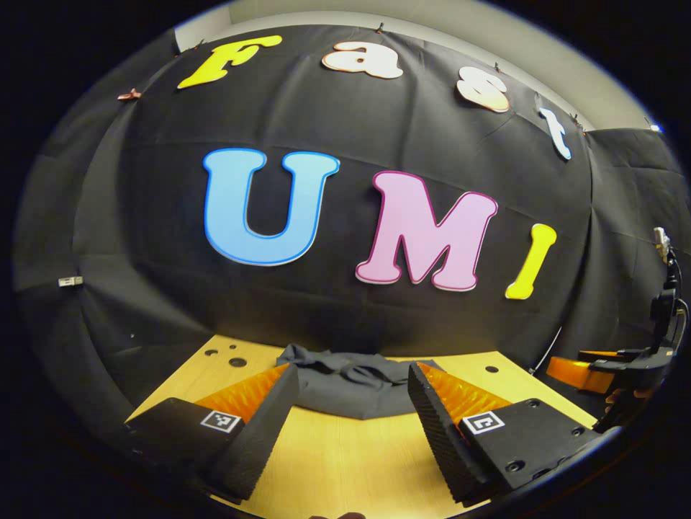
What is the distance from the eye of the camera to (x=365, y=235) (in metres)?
0.511

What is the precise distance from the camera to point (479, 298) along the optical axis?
1.905ft

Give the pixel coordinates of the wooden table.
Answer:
(341, 461)

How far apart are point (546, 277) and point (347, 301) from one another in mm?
690

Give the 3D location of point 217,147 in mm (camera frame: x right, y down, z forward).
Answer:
(-306, -303, 426)

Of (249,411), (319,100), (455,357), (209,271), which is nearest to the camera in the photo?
(249,411)

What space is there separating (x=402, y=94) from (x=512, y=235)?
515mm

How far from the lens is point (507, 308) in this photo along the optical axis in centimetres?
60.3

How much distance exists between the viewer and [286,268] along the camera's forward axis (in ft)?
1.742

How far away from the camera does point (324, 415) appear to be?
39.5cm

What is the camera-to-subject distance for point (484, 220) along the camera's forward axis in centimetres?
50.1

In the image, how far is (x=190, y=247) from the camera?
50.7 cm

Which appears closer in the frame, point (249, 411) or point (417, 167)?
point (249, 411)

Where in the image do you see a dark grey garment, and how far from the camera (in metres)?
[348,386], 0.499 metres

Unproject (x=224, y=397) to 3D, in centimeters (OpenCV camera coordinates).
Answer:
(-6.0, 7.6, 8.2)

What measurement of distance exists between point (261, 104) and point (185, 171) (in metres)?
0.266

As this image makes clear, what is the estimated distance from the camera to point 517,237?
0.522 metres

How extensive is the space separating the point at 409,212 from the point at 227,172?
0.430 meters

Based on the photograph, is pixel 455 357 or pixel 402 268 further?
pixel 455 357
